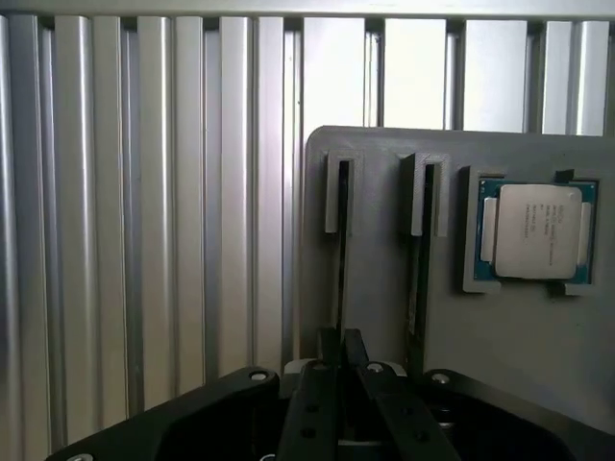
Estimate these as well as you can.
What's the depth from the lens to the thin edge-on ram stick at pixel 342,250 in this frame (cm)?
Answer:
~16.7 cm
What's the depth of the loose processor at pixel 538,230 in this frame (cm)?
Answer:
~16.5 cm
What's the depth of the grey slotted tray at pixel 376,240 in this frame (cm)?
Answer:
~17.9 cm
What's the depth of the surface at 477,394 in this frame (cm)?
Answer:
~9.4 cm
